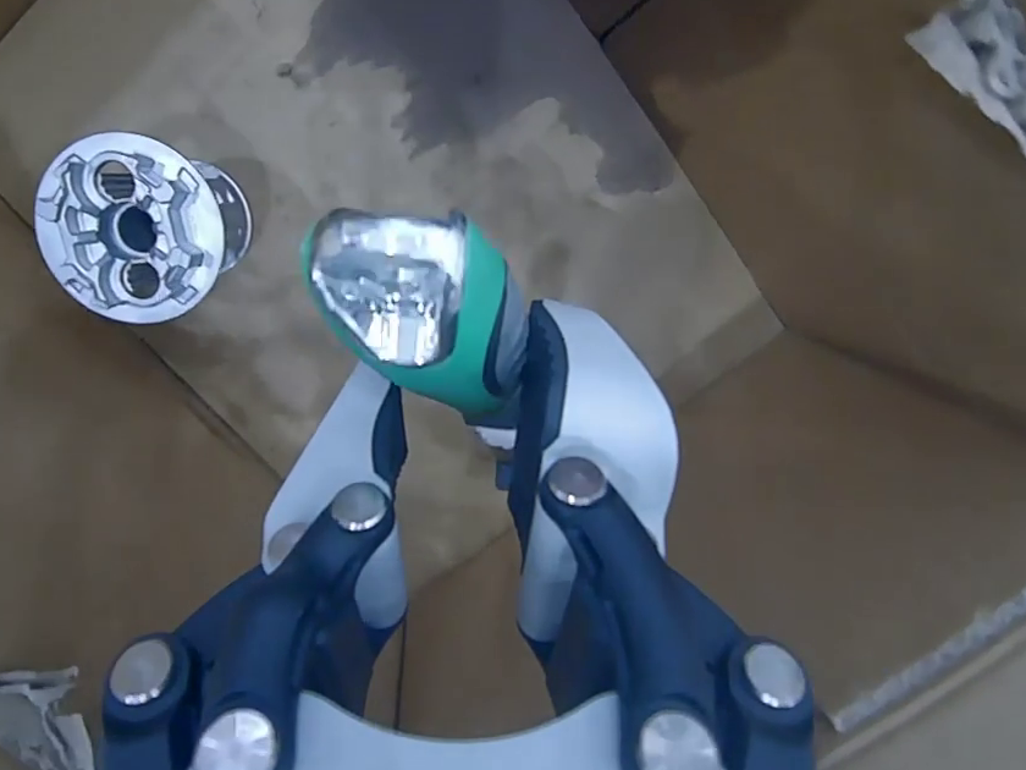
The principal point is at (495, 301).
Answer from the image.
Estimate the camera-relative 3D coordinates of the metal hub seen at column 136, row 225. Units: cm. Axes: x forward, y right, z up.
18.4, -10.9, 2.7
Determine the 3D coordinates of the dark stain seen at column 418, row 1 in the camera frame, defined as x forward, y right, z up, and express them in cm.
21.7, -2.4, 11.6
